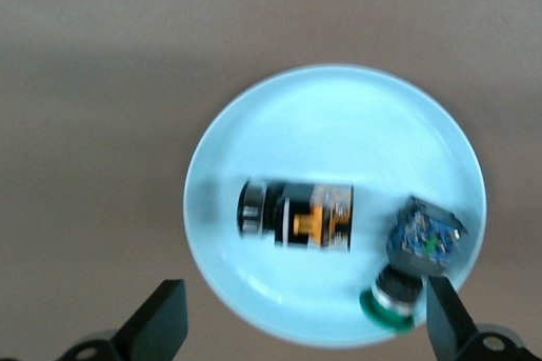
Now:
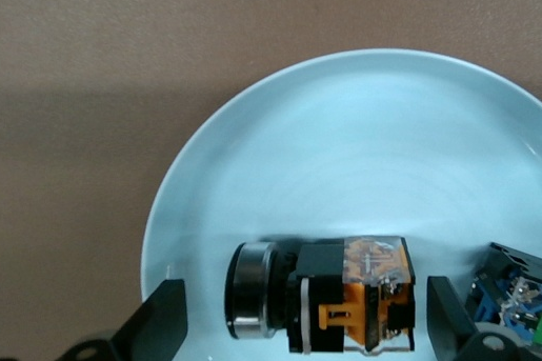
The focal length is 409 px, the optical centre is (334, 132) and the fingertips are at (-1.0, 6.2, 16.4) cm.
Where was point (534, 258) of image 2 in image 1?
[435, 206]
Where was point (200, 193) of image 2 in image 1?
[224, 146]
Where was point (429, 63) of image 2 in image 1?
[377, 77]
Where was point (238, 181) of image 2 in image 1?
[249, 140]
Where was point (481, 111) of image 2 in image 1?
[410, 109]
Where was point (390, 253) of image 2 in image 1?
[342, 194]
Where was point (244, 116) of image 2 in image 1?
[256, 100]
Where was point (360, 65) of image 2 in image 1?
[333, 74]
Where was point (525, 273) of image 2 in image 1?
[423, 212]
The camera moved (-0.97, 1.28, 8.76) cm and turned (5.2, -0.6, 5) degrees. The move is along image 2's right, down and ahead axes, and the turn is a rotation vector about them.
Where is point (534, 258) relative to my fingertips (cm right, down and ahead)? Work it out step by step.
Match in image 1: (435, 206)
Lens distortion: small
With the camera's turn undone = (435, 206) rotated by (-5.2, 0.6, -5) degrees = (449, 236)
Shift in x = 449 - 534 = -85 px
Pixels from centre = 449 - 334 = 115 px
Depth = (focal length × move right - pixels from centre × move ahead) / shift = (409 × (-0.97) - 115 × 8.76) / (-85) = (-396.73 - 1007.4) / (-85) = -1404.13 / (-85) = 16.5 cm
Right of the camera = (x - centre x) × depth / focal length = (534 - 334) × 16.5 / 409 = 8.1 cm
Down from the camera = (y - centre y) × depth / focal length = (258 - 132) × 16.5 / 409 = 5.1 cm
From the fingertips = (right, down, depth) - fingertips = (8.1, 5.1, 16.5) - (-1.0, 6.2, 16.4) = (9.1, -1.1, 0.1) cm
Would closing now pinch that exact spot? no
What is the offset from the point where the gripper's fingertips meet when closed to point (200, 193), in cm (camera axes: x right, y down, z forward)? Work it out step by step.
Match in image 1: (224, 146)
Lens distortion: small
With the camera's turn undone = (224, 146) rotated by (-5.2, 0.6, -5) degrees = (231, 193)
Shift in x = 231 - 200 = 31 px
Pixels from centre = 231 - 334 = -103 px
Depth = (focal length × move right - pixels from centre × move ahead) / shift = (409 × (-0.97) - (-103) × 8.76) / 31 = (-396.73 - (-902.28)) / 31 = 505.55 / 31 = 16.3 cm
Right of the camera = (x - centre x) × depth / focal length = (200 - 334) × 16.3 / 409 = -5.3 cm
Down from the camera = (y - centre y) × depth / focal length = (193 - 132) × 16.3 / 409 = 2.4 cm
From the fingertips = (right, down, depth) - fingertips = (-5.3, 2.4, 16.3) - (-1.0, 6.2, 16.4) = (-4.3, -3.8, -0.1) cm
Would closing now pinch that exact spot? no
